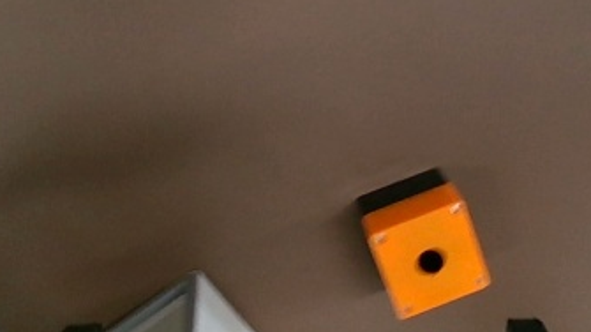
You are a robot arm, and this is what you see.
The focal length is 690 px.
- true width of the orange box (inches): 3.0
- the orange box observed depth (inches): 19.6
